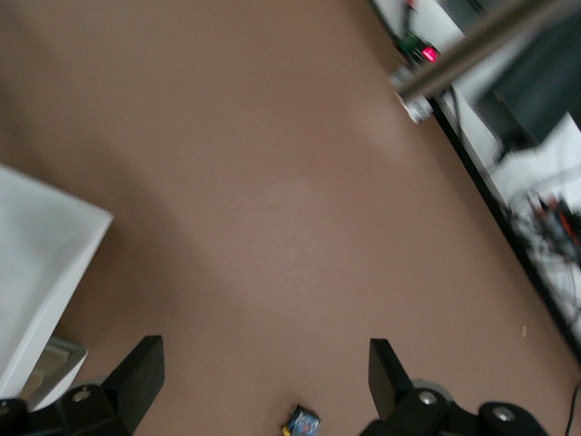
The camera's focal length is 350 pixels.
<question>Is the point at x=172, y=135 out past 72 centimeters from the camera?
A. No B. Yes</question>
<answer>A.</answer>
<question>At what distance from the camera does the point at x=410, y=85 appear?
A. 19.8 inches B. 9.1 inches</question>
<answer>A.</answer>
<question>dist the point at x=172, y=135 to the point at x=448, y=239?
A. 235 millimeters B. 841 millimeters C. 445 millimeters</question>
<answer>C.</answer>
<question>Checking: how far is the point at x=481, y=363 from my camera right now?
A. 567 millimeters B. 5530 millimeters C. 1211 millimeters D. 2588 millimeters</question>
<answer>A.</answer>
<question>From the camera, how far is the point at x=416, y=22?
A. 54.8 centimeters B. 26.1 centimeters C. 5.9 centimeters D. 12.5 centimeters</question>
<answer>A.</answer>
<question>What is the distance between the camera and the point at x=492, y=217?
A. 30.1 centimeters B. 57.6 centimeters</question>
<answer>B.</answer>
